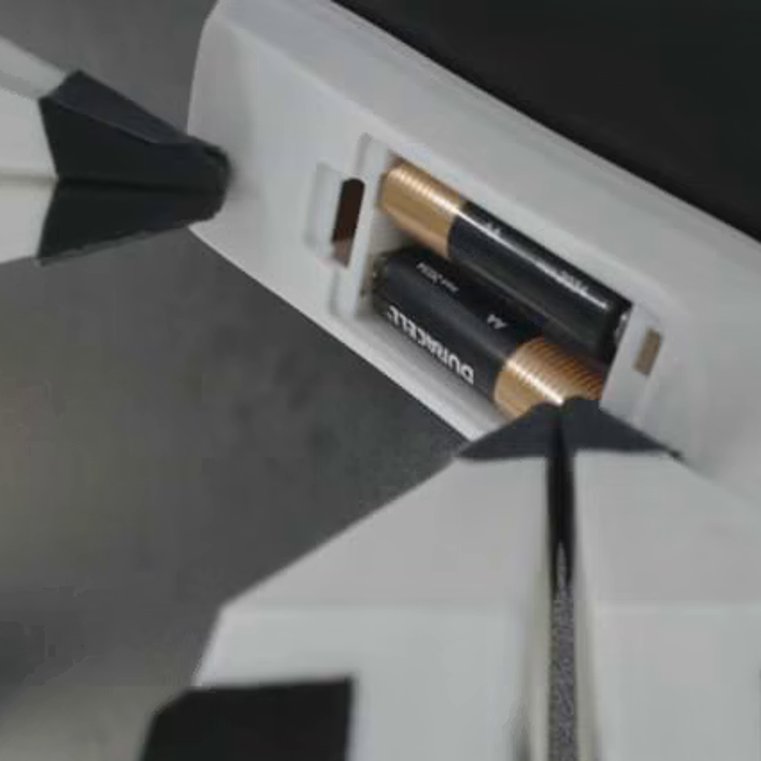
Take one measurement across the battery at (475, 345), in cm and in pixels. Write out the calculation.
Physical size ≈ 1.4 cm
Opposite edges: (454, 374), (505, 305)
Size in pixels = sqrt((505 - 454)^2 + (374 - 305)^2) = 86 px
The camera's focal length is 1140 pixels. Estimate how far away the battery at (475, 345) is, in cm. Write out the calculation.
Distance = focal length * physical size / size in pixels = 1140 * 1.4 / 86 = 18.6 cm
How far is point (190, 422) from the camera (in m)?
0.272
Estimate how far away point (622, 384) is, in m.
0.156
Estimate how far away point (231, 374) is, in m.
0.257
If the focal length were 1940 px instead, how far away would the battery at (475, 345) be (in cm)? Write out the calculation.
Distance = focal length * physical size / size in pixels = 1940 * 1.4 / 86 = 31.6 cm
